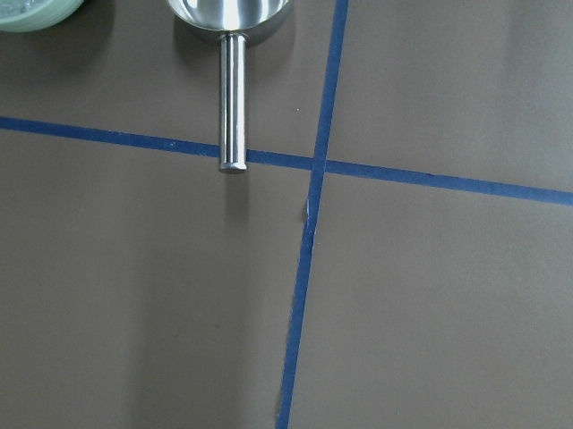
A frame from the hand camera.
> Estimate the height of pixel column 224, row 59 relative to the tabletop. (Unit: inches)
Its height is 1.9 inches.
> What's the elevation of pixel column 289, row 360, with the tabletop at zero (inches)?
Its height is 0.0 inches.
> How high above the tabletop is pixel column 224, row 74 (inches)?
Its height is 1.9 inches.
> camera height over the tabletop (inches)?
It's 12.9 inches up.
